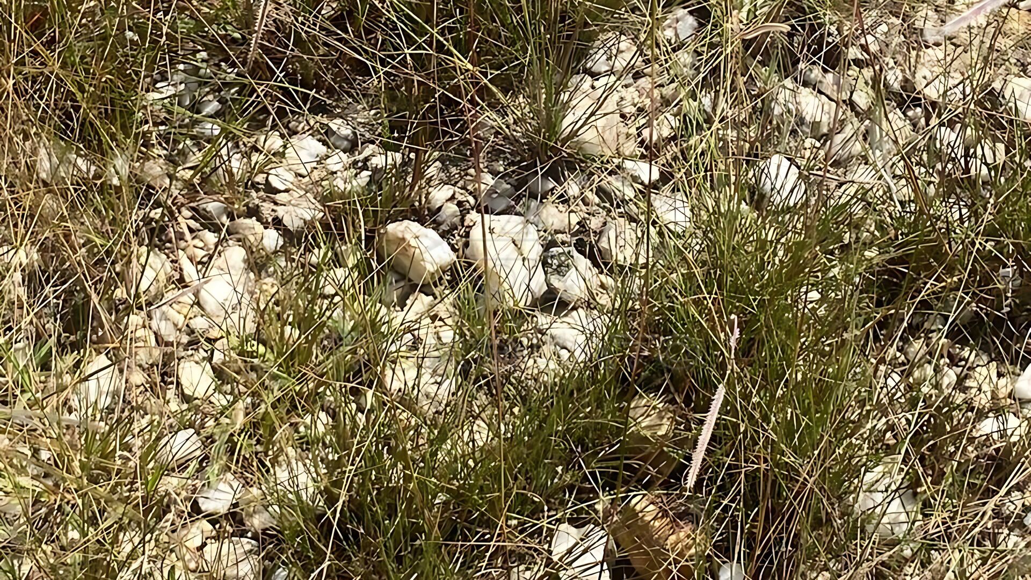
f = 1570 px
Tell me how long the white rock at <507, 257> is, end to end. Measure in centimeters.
Roughly 7.8 centimeters.
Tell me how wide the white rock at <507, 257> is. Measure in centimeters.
Roughly 5.2 centimeters.
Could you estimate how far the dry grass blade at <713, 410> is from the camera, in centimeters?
Roughly 83.9 centimeters.
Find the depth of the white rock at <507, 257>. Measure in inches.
Roughly 49.6 inches.
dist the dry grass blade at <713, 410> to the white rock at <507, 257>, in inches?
Roughly 17.5 inches.
